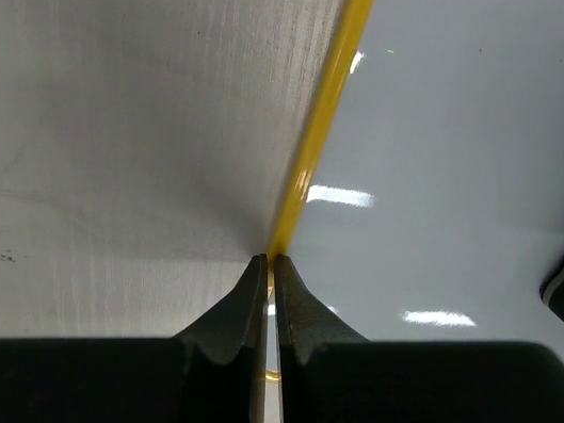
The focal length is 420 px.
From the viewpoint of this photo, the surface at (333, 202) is 15cm away.
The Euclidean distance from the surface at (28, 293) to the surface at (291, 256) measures 9cm.
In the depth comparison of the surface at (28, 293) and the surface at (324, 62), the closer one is the surface at (324, 62).
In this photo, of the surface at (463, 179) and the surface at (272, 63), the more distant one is the surface at (463, 179).
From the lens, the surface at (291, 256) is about 15cm away.
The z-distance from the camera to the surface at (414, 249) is 16cm.
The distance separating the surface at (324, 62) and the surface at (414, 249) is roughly 8cm.
